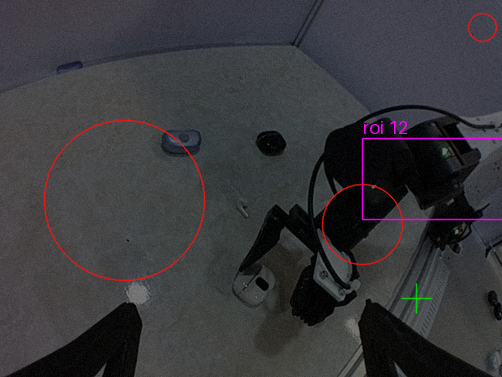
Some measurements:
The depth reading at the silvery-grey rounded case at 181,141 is 39.4 cm.
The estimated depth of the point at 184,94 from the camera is 49.8 cm.
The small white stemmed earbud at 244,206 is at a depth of 39.8 cm.
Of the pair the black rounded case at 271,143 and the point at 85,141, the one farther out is the black rounded case at 271,143.
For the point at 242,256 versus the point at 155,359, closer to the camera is the point at 155,359.
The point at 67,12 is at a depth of 35.4 cm.
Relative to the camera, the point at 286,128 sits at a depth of 55.0 cm.
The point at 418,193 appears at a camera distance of 22.4 cm.
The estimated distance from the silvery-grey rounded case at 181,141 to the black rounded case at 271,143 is 16.3 cm.
